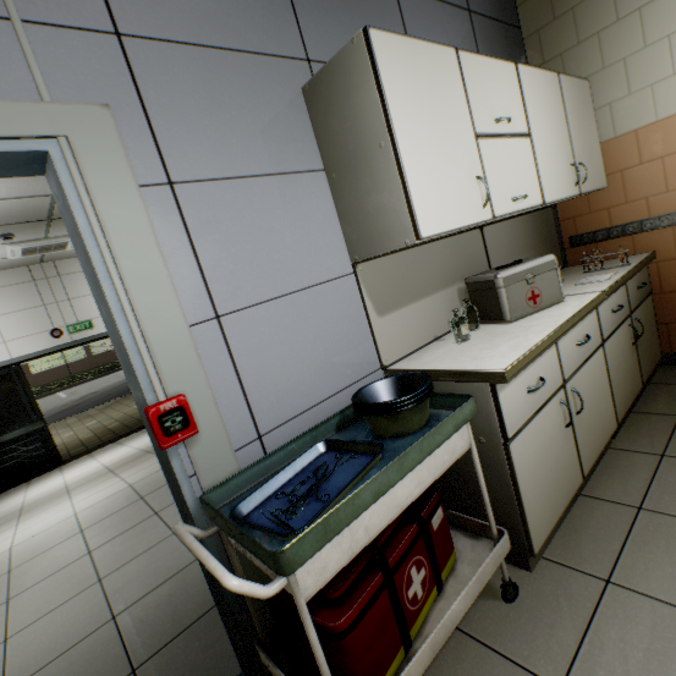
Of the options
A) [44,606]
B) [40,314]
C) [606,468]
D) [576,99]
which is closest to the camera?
[606,468]

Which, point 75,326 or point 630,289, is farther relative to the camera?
point 75,326

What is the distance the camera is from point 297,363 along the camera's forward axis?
5.42 feet

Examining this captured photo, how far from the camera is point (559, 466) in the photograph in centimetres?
185

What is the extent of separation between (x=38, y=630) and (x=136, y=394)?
205 cm

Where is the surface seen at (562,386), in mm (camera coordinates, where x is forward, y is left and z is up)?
(1924, -1110, -241)

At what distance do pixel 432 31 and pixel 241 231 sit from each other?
1964 mm

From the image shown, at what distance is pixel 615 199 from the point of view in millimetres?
3089

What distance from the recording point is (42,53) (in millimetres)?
1157

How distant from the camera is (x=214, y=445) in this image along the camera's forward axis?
54.8 inches

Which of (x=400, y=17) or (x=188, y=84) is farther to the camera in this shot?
(x=400, y=17)

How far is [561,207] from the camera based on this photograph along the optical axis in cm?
338

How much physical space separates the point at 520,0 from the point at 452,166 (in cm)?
259

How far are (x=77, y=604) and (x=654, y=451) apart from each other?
3555 mm

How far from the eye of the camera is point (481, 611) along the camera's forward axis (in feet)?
5.26

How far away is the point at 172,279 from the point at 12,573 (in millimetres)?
3242

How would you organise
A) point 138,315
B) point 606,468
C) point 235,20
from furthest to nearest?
1. point 606,468
2. point 235,20
3. point 138,315

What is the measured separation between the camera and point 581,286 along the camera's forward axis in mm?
2481

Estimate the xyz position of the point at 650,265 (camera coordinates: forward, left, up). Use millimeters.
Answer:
(3061, -2462, 568)

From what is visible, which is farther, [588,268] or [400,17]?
[588,268]

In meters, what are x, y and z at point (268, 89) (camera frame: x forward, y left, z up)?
(1.64, 0.29, 1.04)

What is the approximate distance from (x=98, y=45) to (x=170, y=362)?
104 centimetres

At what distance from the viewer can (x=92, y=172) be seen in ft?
3.95
